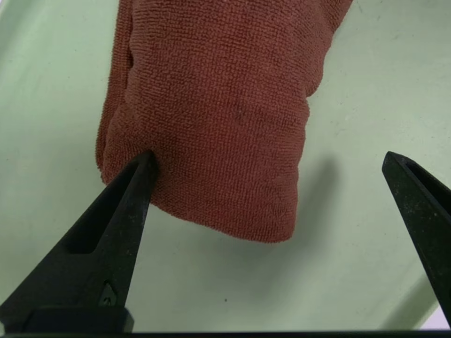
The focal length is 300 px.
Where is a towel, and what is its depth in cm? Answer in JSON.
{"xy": [213, 118], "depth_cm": 10.7}
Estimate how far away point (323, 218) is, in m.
0.163
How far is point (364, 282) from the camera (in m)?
0.165
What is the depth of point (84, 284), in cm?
6.5
